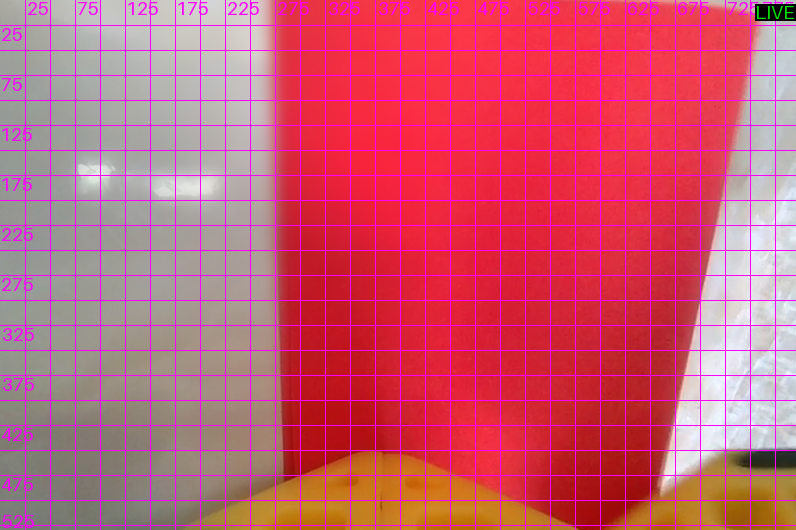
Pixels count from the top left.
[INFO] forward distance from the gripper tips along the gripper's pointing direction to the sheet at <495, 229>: 2.3 cm
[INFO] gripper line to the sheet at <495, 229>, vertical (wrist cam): Up: 3.9 cm
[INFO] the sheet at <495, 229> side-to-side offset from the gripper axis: Right: 2.0 cm
